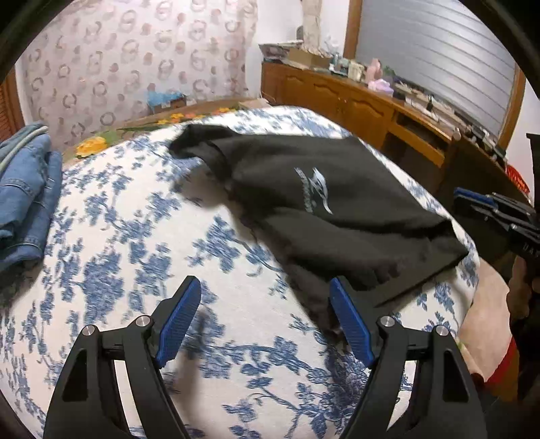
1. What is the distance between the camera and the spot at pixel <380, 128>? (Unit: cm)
101.5 cm
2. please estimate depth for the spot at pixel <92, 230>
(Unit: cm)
15.7 cm
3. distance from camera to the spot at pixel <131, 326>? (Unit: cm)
6.4 cm
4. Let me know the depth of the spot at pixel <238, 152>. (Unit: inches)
6.9 in
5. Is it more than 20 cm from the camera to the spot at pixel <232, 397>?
no
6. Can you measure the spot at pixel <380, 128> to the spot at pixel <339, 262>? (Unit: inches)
49.4 in
